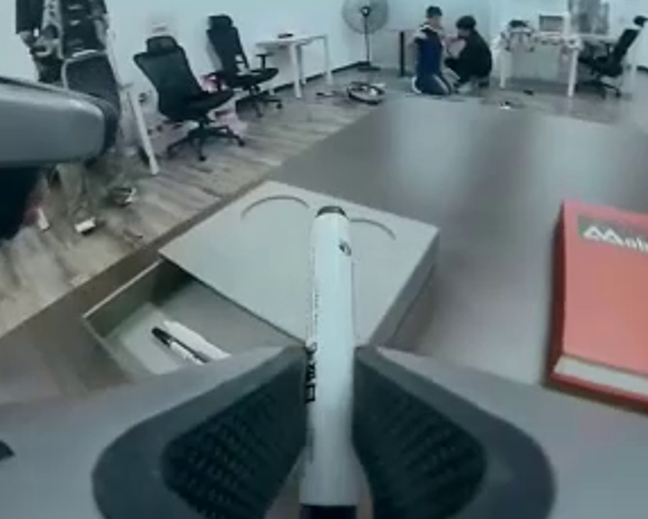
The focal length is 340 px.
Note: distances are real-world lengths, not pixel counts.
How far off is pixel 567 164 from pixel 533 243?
272 millimetres

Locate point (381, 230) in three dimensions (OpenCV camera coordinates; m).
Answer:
(0.059, -0.029, 0.347)

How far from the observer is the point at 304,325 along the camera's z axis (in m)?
0.27

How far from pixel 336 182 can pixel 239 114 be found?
3450 mm

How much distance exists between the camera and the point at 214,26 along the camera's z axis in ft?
9.95

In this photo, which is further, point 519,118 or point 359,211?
point 519,118

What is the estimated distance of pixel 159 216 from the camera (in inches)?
78.21

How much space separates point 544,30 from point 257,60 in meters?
3.53

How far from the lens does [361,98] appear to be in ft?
11.33

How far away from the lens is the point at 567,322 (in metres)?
0.25

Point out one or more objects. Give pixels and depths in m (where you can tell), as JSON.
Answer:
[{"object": "pen", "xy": [180, 347], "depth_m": 0.298}, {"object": "white marker", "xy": [331, 273]}]

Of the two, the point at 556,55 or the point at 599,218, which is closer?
the point at 599,218

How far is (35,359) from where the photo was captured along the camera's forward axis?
11.90 inches

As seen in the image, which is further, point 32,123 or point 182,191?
point 182,191

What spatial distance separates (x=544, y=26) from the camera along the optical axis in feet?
9.60

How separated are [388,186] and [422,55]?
147.57 inches

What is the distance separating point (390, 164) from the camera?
578 mm

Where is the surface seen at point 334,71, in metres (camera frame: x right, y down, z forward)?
(0.156, -2.940, 4.837)
